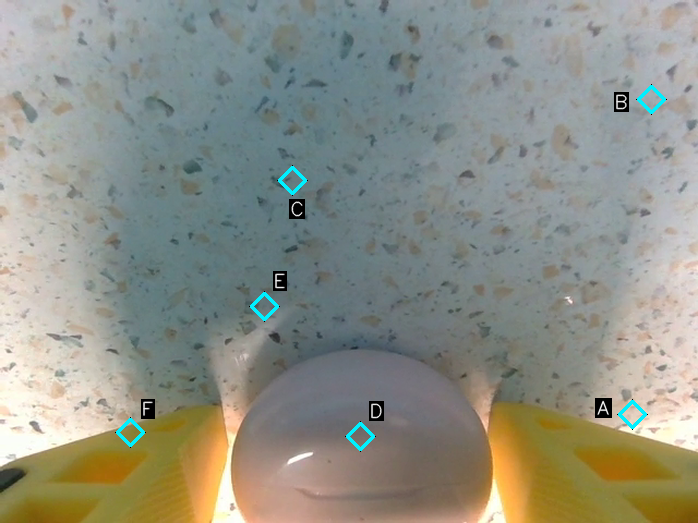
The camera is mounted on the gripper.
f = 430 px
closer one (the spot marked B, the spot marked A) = spot marked B
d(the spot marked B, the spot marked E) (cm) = 7.5
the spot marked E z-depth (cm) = 8.2
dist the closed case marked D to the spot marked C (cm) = 4.7
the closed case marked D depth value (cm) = 7.6
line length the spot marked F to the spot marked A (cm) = 10.2
